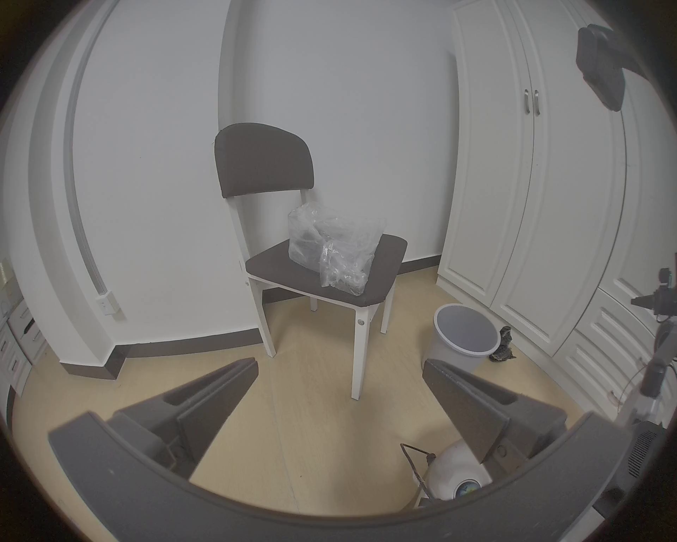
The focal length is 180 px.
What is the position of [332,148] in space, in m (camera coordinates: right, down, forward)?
(-0.024, -0.573, 0.750)

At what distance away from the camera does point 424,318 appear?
0.861m

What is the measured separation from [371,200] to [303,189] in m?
0.420

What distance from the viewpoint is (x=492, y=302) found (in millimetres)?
740

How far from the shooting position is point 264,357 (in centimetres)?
67.2

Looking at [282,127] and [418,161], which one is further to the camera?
[418,161]

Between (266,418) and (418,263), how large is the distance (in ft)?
4.150

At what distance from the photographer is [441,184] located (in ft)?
3.378

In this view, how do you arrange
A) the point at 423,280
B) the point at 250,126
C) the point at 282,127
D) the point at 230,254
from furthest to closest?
the point at 423,280
the point at 282,127
the point at 230,254
the point at 250,126

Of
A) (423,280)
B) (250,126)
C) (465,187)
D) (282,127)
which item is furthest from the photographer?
(423,280)

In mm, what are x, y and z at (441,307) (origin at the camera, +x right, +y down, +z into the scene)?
(360, 125, 572)

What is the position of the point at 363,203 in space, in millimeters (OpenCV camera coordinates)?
(136, -361, 924)

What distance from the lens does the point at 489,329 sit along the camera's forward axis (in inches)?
19.23

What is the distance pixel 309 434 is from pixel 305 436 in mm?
13

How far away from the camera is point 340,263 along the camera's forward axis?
11.79 inches

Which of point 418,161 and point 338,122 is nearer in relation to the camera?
point 338,122

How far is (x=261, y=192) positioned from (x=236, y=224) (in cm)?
11.8

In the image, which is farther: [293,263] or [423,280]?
[423,280]

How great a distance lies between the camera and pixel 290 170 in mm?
541

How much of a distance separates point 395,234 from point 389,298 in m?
0.525

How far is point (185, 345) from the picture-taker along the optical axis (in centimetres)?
61.5

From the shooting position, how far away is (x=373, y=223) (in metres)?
0.538

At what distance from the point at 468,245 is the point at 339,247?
2.855ft
